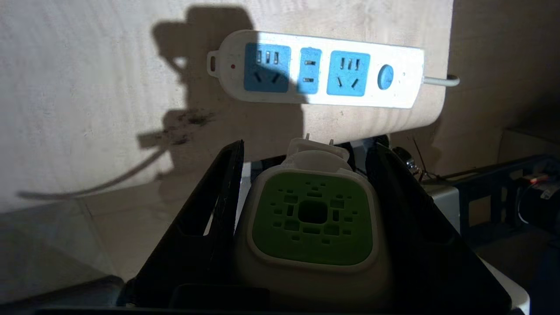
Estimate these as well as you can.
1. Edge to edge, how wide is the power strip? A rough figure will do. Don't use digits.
five centimetres
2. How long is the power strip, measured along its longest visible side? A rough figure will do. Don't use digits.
eighteen centimetres
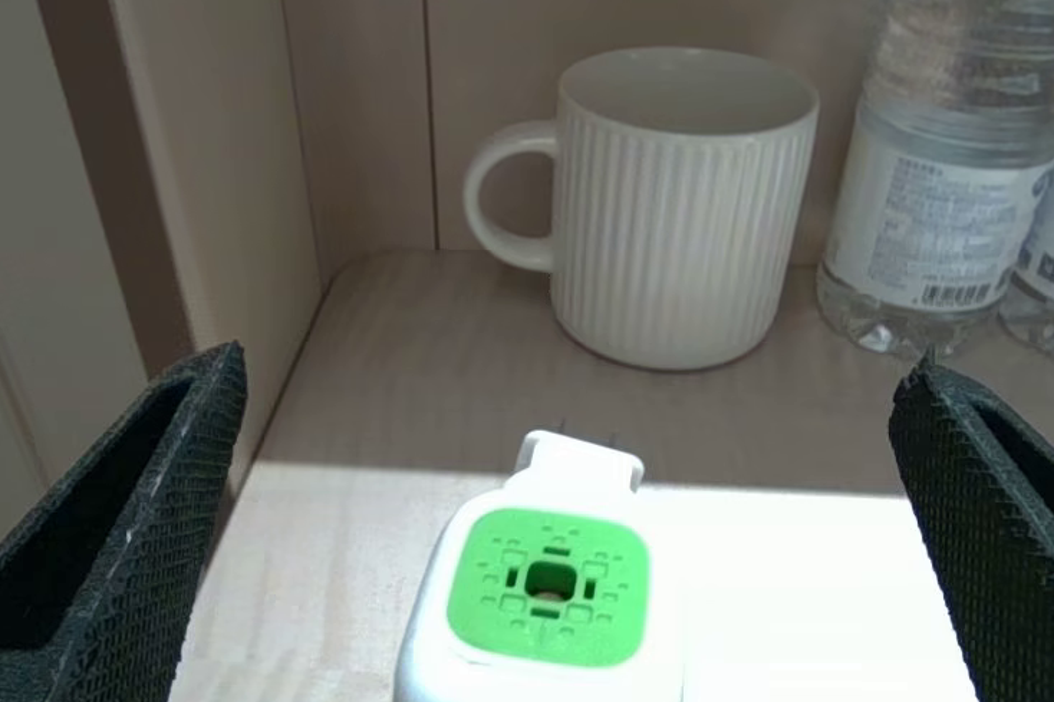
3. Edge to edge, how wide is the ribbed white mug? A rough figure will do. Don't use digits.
twelve centimetres
